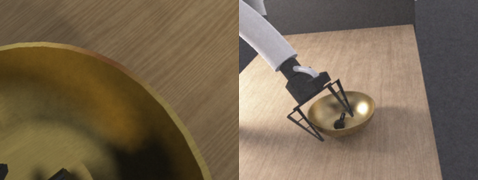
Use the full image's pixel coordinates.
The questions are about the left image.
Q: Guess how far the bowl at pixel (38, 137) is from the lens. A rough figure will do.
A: 15 centimeters
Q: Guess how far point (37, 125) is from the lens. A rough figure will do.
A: 15 centimeters
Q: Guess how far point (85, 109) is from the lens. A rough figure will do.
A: 14 centimeters
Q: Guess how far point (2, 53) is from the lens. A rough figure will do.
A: 12 centimeters
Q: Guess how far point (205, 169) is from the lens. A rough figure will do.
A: 9 centimeters
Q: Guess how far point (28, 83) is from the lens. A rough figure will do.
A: 13 centimeters
